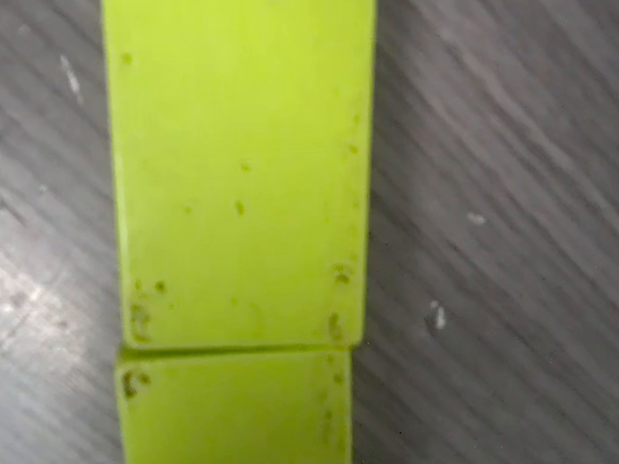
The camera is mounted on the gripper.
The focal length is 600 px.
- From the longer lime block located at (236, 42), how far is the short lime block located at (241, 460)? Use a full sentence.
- The straight-line distance between the longer lime block located at (236, 42) and the short lime block located at (241, 460) is 1.9 in.
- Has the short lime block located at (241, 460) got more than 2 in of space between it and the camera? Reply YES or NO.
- YES.
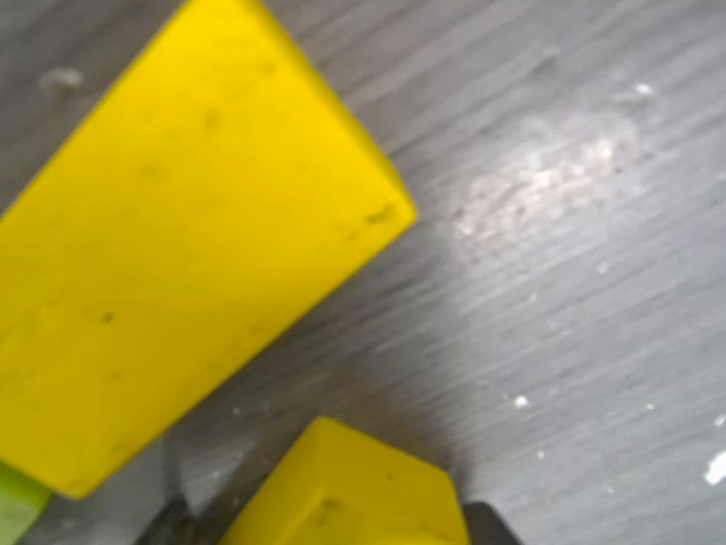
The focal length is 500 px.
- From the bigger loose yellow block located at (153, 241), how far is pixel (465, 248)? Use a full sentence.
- The straight-line distance between the bigger loose yellow block located at (153, 241) and pixel (465, 248) is 1.7 in.
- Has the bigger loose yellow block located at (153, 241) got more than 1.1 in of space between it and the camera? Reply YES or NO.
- YES.
